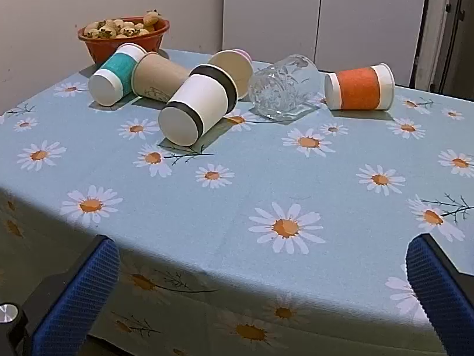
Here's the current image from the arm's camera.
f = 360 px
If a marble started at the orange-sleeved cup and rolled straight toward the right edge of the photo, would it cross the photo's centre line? No
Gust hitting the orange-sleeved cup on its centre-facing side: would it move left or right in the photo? Right
